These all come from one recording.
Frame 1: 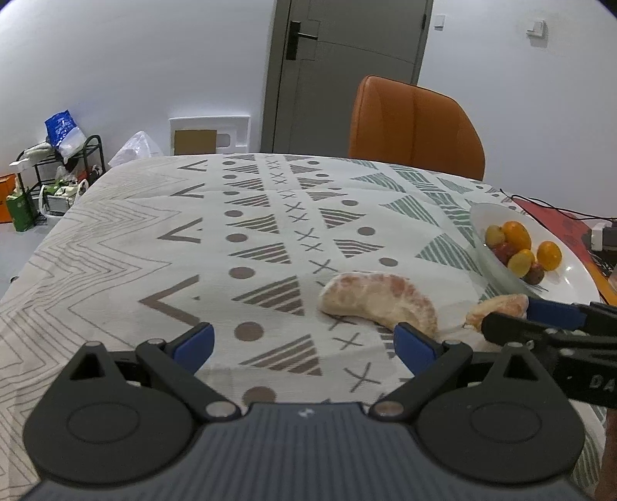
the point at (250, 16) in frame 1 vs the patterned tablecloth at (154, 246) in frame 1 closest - the patterned tablecloth at (154, 246) in frame 1
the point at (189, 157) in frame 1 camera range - 394mm
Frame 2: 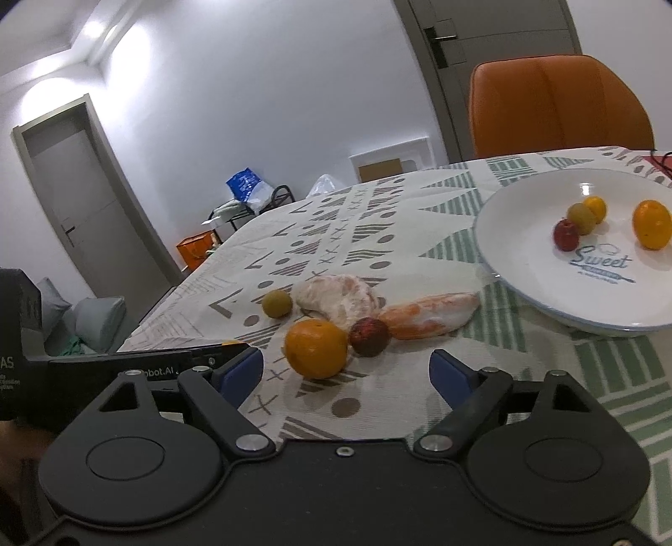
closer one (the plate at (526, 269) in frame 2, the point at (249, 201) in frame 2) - the plate at (526, 269) in frame 2
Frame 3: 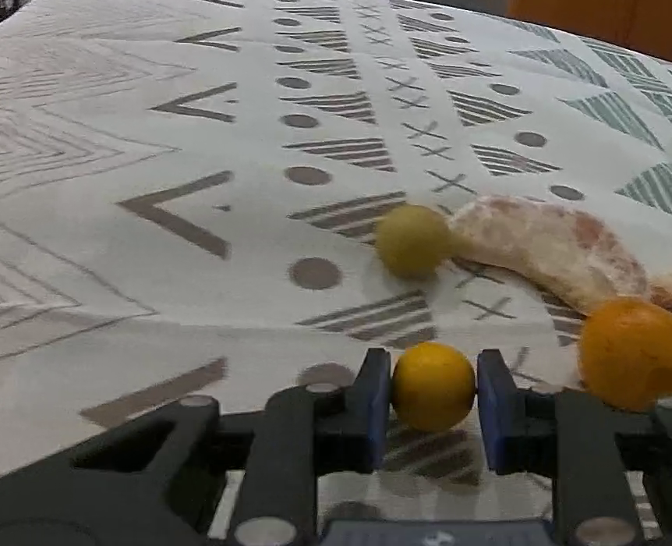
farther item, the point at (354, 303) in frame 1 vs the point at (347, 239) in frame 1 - the point at (347, 239) in frame 1
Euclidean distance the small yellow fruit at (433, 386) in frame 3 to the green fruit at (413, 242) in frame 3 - 79mm
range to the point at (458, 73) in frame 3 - 334mm
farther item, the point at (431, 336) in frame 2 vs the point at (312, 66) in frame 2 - the point at (312, 66) in frame 2
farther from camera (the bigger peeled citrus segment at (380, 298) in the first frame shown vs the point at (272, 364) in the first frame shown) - the bigger peeled citrus segment at (380, 298) in the first frame shown
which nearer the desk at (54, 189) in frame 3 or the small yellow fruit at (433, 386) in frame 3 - the small yellow fruit
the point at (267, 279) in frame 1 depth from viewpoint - 205mm
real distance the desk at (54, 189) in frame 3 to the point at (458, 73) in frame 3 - 242mm
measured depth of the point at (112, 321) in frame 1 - 157mm
